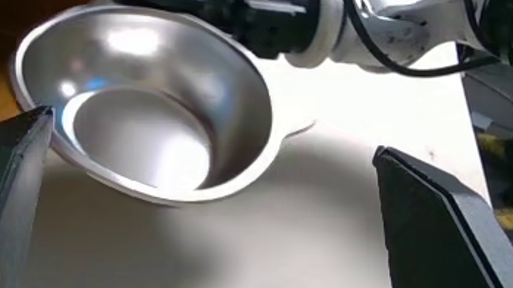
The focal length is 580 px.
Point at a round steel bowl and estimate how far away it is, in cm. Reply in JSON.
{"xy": [162, 105], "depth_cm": 33.4}
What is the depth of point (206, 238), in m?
0.337
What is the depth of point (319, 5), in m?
0.366
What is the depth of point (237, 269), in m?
0.320
